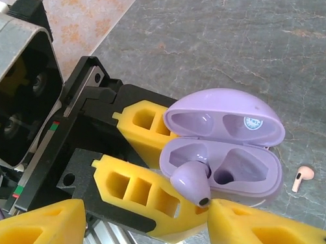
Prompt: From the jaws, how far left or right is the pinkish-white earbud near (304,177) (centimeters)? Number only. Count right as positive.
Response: +18.2

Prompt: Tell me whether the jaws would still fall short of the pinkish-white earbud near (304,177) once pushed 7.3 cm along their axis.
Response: Yep

